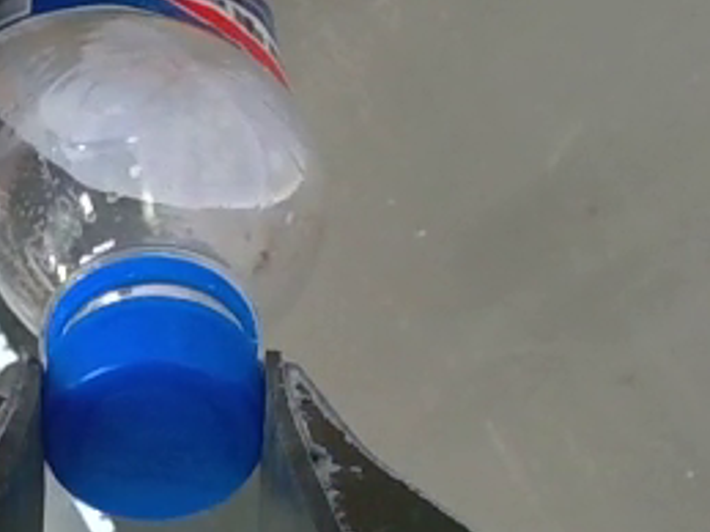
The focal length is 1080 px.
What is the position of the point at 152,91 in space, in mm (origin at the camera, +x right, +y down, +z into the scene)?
(-35, -30, 183)

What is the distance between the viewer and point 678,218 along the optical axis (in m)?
0.486

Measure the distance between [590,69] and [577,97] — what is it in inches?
0.53

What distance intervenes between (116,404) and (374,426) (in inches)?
15.99

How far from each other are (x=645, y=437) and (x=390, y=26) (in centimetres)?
22.2

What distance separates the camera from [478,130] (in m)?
0.514

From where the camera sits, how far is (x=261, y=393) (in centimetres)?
14.0

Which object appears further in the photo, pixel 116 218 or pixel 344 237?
pixel 344 237

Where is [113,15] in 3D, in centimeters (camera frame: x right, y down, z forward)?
(-4.7, -4.9, 20.5)

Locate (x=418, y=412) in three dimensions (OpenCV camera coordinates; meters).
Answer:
(0.028, 0.068, 0.514)

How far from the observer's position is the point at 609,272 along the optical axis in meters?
0.493

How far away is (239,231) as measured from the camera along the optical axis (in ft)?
0.575

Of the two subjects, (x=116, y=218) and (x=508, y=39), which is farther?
(x=508, y=39)

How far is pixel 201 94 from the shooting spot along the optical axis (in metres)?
0.188

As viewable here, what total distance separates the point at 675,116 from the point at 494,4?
0.096 meters

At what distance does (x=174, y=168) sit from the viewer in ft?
0.574

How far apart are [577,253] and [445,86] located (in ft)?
0.325

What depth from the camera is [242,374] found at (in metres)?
0.137

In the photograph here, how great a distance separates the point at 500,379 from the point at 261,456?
37.7 cm

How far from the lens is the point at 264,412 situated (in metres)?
0.138
